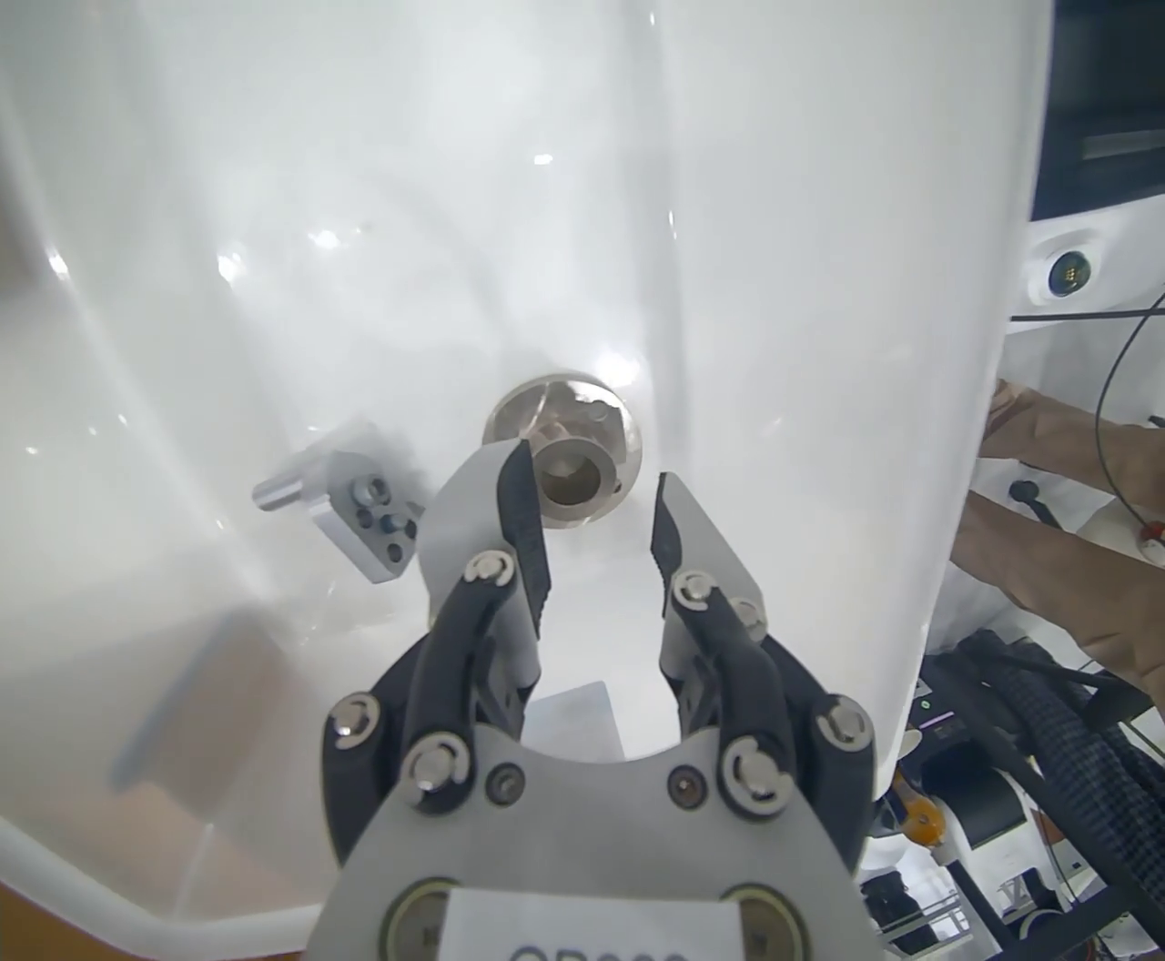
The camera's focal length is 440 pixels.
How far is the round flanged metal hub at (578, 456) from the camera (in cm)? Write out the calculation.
Physical size ~ 5.1 cm
Edges: (524, 383), (616, 506)
Apparent size = sqrt((616 - 524)**2 + (506 - 383)**2) = 154 px
Distance from the camera = focal length * physical size / apparent size = 440 * 5.1 / 154 = 14.6 cm
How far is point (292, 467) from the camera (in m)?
0.144
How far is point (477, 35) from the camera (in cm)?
10.6
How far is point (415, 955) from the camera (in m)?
0.046
